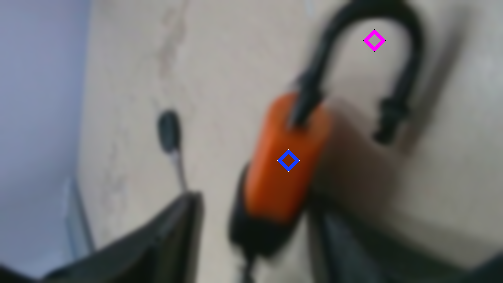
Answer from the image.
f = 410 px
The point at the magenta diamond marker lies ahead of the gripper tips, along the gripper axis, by 2.6 centimetres.
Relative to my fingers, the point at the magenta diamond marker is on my right.
